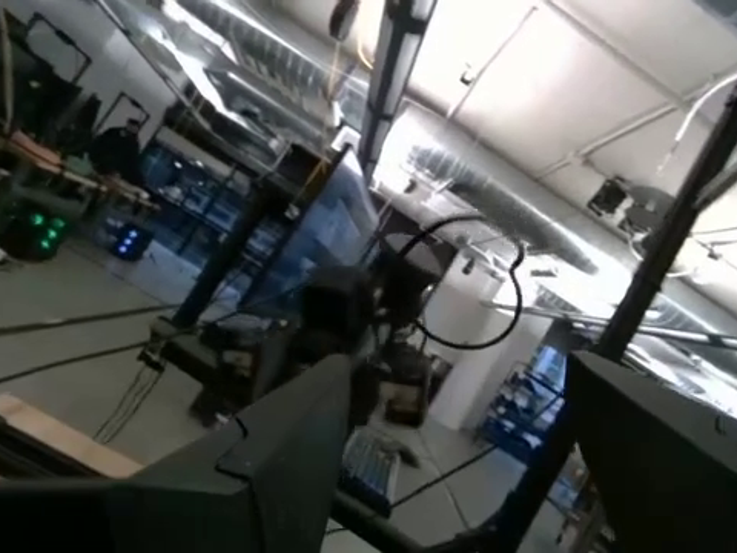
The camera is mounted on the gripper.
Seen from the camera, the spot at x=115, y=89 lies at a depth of 4.94 m.
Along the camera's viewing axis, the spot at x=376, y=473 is 1.09 m out.
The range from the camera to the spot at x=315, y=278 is 0.41 m.
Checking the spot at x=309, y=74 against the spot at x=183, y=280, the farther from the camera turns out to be the spot at x=183, y=280.
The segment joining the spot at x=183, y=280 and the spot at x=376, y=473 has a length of 4.64 m.
